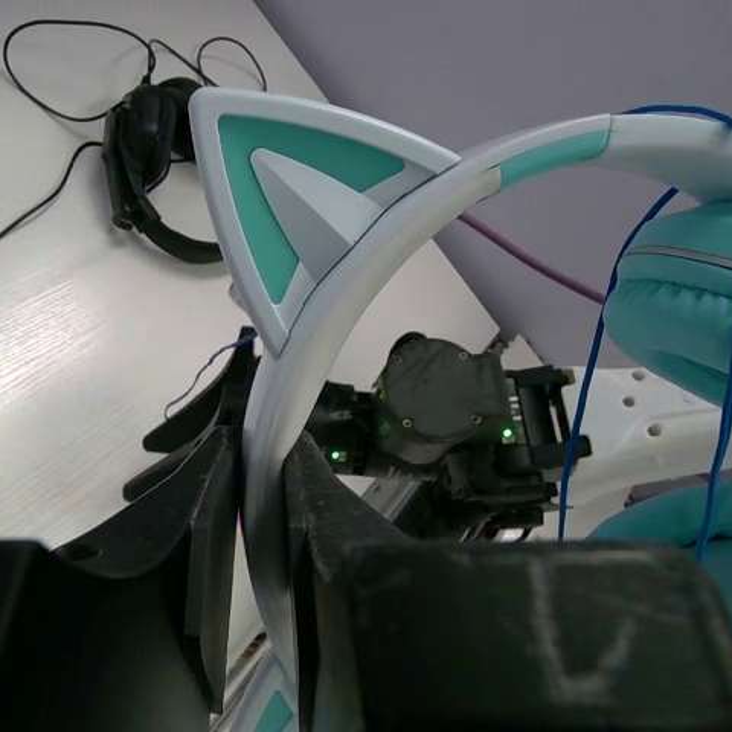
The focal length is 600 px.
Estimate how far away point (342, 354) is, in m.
0.649
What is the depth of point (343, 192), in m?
0.114
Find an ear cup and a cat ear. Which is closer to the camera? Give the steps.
Ear cup: at (180, 84), depth ≈ 57.1 cm
Cat ear: at (299, 174), depth ≈ 11.3 cm
Depths: 11.3 < 57.1
Answer: cat ear
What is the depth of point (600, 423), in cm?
35.8
